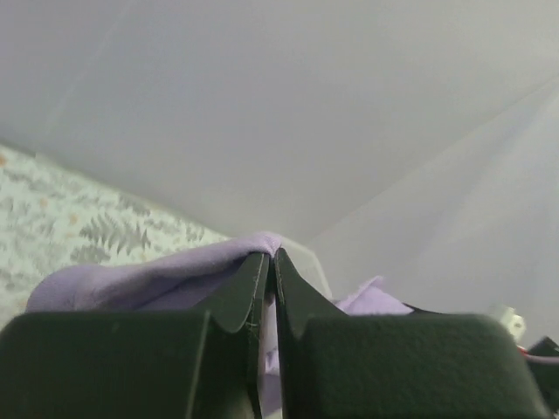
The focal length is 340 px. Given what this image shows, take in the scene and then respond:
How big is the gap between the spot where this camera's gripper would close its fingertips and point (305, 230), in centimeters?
99.4

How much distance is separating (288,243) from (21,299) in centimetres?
68.4

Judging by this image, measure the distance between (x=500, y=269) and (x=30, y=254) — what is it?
0.96 m

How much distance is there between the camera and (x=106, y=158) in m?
0.74

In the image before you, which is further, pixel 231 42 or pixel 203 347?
pixel 231 42

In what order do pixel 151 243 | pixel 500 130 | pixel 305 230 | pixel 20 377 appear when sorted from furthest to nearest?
pixel 305 230
pixel 500 130
pixel 151 243
pixel 20 377

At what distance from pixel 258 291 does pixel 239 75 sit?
640 millimetres

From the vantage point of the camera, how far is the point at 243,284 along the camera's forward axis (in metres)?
0.10

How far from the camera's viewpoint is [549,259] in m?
0.74

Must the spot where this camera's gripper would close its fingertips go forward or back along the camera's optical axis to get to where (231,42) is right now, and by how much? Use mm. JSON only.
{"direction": "forward", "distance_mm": 462}

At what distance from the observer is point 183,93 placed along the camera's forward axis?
0.67 metres

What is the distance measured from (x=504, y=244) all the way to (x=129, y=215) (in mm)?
872

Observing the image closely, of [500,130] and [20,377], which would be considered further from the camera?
[500,130]

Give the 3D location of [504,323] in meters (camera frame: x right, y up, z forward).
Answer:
(0.287, -0.137, 0.419)

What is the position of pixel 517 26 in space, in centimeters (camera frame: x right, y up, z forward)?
(51.6, 39.2, 71.3)

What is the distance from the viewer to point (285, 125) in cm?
78.2

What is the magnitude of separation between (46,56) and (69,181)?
240 millimetres

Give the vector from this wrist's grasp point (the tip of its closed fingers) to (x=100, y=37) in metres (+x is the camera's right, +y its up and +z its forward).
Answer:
(-0.281, 0.306, 0.406)

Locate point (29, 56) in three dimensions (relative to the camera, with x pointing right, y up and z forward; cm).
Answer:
(-39.7, 25.5, 55.2)

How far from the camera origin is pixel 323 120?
0.80 meters

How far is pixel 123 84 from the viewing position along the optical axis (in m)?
0.62

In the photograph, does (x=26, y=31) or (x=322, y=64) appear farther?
(x=322, y=64)

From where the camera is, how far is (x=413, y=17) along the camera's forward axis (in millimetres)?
649

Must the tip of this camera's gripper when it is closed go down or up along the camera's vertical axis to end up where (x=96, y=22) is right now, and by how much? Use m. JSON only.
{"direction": "up", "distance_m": 0.321}

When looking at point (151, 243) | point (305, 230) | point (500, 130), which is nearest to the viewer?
point (151, 243)

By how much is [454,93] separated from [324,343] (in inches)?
37.33

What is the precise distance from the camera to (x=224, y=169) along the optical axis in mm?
843
